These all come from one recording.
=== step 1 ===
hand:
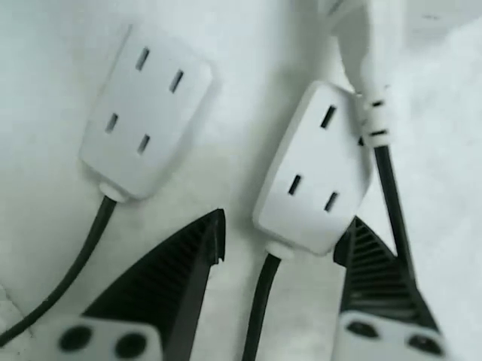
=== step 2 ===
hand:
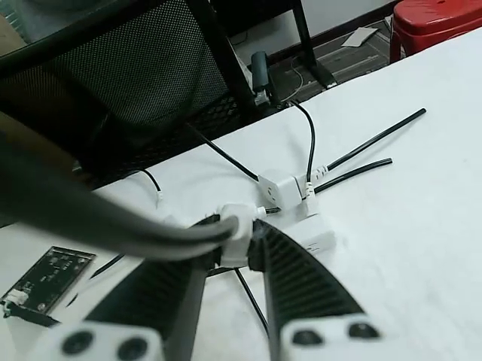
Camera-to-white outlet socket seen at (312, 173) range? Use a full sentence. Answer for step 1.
The camera is separated from the white outlet socket seen at (312, 173) by 10.7 cm.
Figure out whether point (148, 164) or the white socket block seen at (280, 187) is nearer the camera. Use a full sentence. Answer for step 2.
Measured from the camera, the closer of the white socket block seen at (280, 187) and point (148, 164) is the white socket block seen at (280, 187).
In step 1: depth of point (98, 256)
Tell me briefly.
Along the camera's viewing axis, point (98, 256) is 14.2 cm out.
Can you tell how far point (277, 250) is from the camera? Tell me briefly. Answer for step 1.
Measured from the camera, point (277, 250) is 11.9 cm away.
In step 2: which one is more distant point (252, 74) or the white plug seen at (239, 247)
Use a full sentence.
For point (252, 74) versus the white plug seen at (239, 247), the deeper object is point (252, 74).
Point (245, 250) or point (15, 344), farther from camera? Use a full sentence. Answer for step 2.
Between point (245, 250) and point (15, 344), the more distant from the lens is point (15, 344).
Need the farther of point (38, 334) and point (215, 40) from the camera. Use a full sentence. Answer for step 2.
Given point (38, 334) and point (215, 40), the farther one from the lens is point (215, 40).
